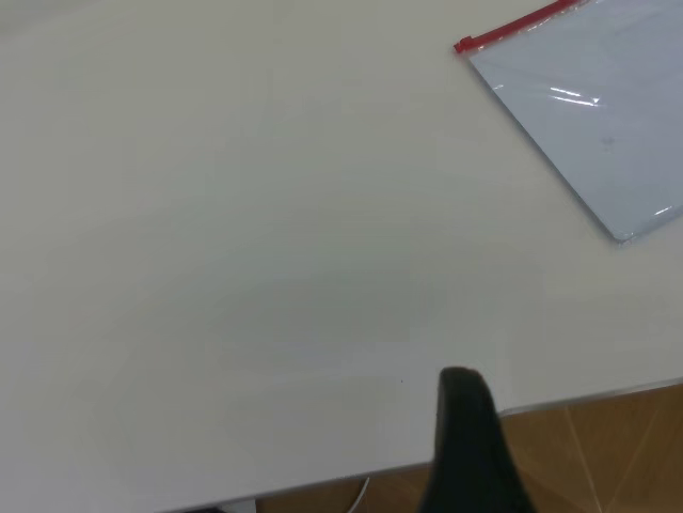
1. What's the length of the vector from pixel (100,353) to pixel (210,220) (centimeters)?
13.1
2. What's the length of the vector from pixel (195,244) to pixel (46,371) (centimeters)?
14.2
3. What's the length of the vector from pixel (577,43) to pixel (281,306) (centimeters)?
36.0
